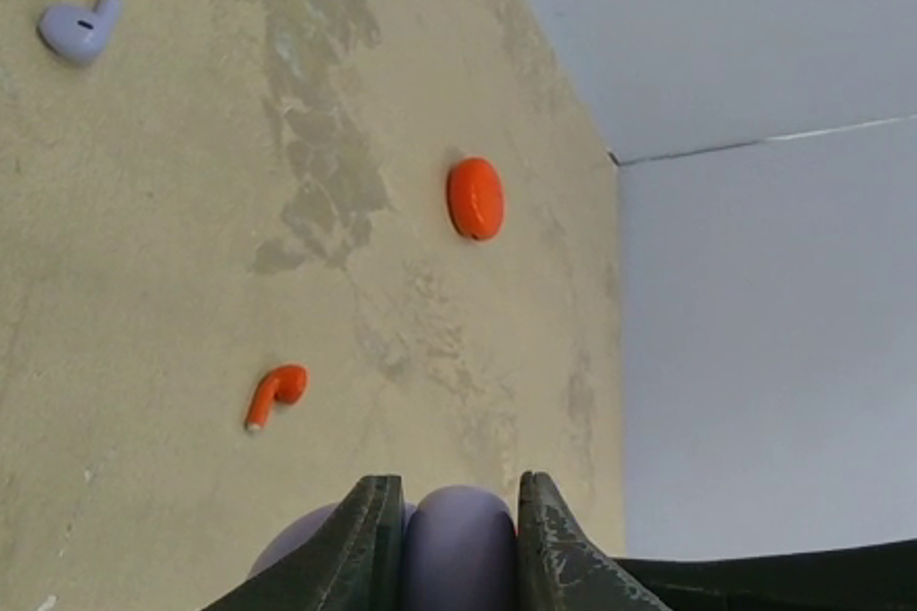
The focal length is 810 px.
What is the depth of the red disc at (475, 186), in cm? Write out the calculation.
True size ≈ 4.9 cm
Edges: (475, 156), (475, 240)
Size in the image = 240 - 156 = 84 px
Depth = focal length × true size / size in the image = 810 × 4.9 / 84 = 47.3 cm
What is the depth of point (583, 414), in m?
0.702
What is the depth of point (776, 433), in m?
0.798
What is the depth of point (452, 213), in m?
0.473
